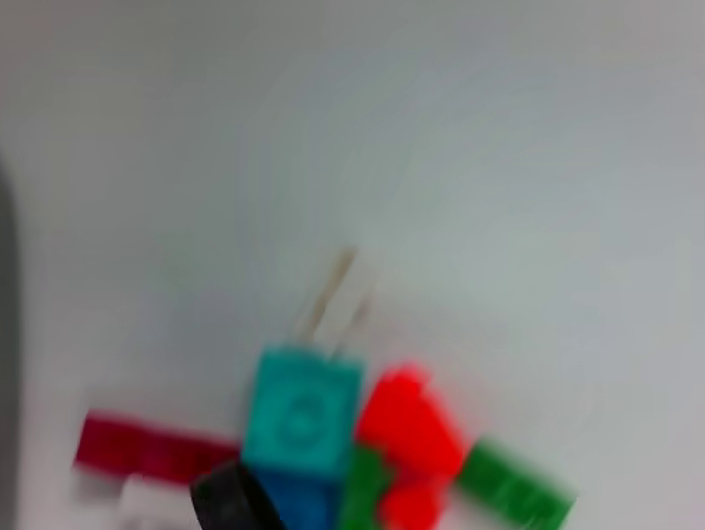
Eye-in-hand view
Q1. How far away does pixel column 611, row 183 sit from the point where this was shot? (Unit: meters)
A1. about 0.28 meters

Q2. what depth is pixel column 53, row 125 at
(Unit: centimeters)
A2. about 29 centimeters

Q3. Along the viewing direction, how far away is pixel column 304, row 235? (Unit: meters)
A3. about 0.28 meters

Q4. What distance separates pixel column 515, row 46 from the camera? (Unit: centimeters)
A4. about 29 centimeters

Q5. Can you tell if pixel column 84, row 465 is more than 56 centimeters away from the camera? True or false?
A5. false

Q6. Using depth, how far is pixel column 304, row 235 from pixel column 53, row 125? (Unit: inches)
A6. about 4 inches

